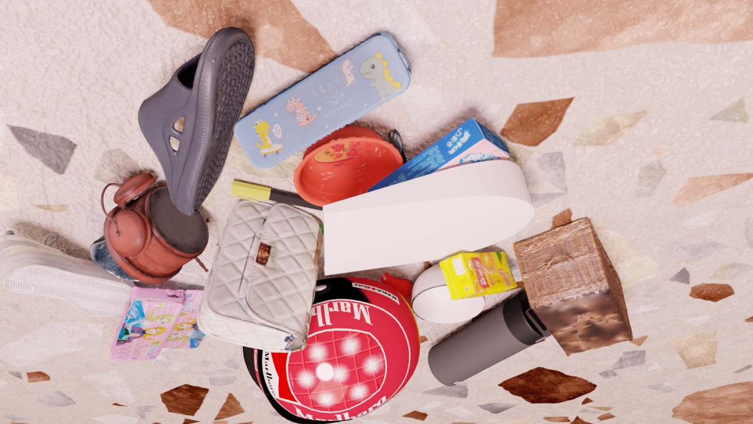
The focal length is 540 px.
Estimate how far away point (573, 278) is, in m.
0.74
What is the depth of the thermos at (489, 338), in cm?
95.1
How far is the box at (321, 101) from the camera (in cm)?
57.2
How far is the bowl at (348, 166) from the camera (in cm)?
64.1
